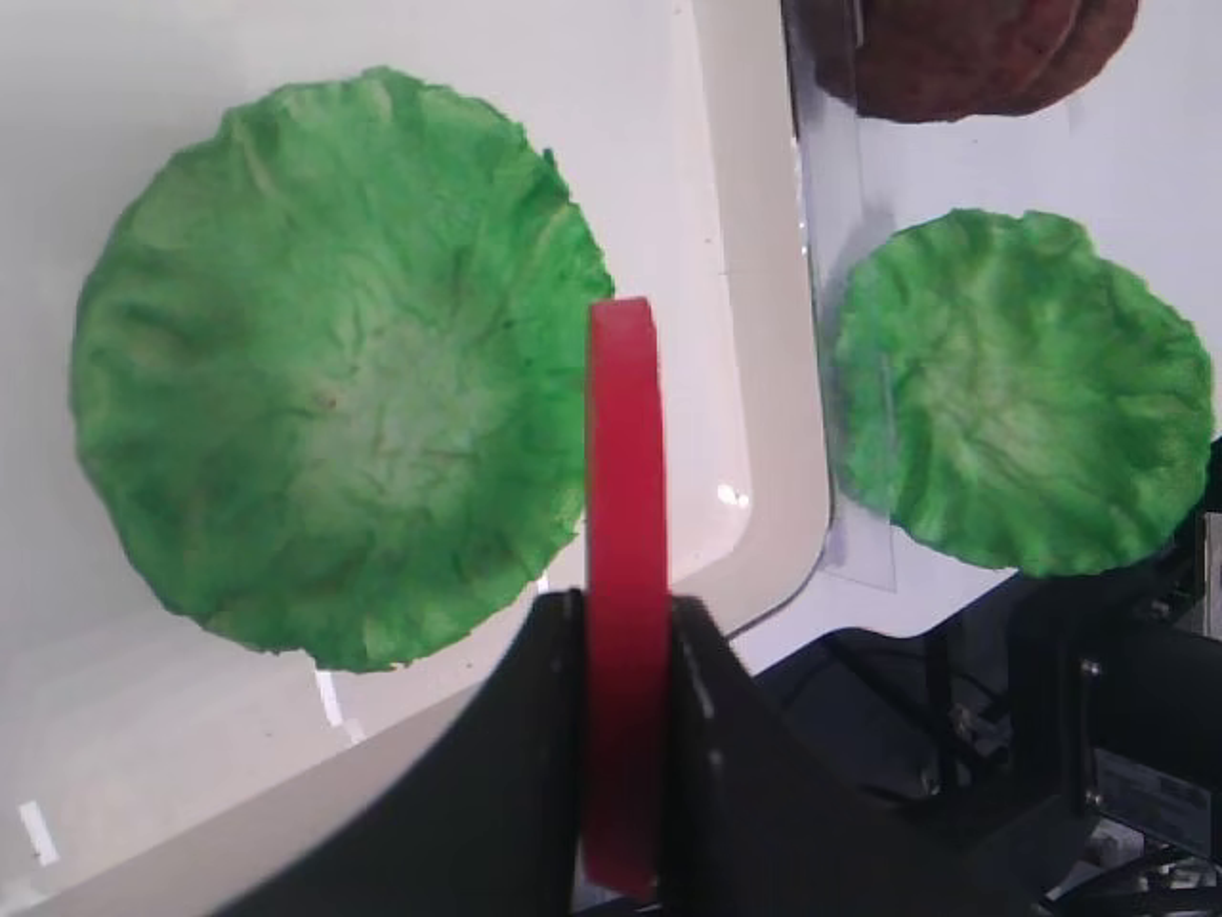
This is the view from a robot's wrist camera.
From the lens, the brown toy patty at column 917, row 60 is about 250 mm away.
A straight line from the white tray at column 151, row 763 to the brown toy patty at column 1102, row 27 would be 277 mm long.
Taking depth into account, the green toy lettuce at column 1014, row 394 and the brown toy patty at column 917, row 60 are 108 mm apart.
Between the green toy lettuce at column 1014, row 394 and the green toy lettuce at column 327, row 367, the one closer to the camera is the green toy lettuce at column 327, row 367.
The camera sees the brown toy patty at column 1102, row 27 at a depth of 234 mm.
